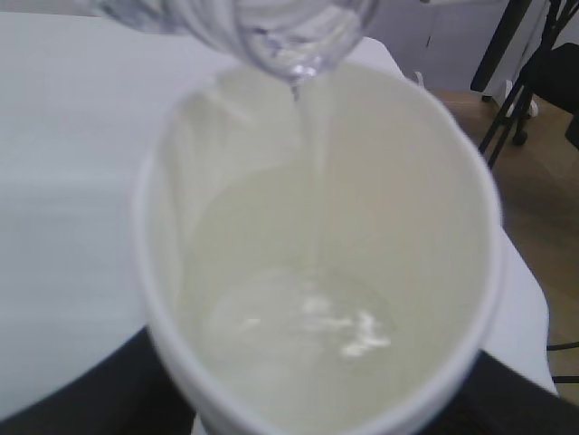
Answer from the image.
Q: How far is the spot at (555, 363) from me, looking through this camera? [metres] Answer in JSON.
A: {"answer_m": 0.913}
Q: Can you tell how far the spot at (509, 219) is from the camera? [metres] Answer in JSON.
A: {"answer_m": 1.229}
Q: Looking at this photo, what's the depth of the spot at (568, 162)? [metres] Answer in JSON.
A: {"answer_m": 1.471}
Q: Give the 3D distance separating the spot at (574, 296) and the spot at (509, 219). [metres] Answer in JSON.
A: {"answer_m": 0.262}
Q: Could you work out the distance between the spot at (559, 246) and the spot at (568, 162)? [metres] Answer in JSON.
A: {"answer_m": 0.449}
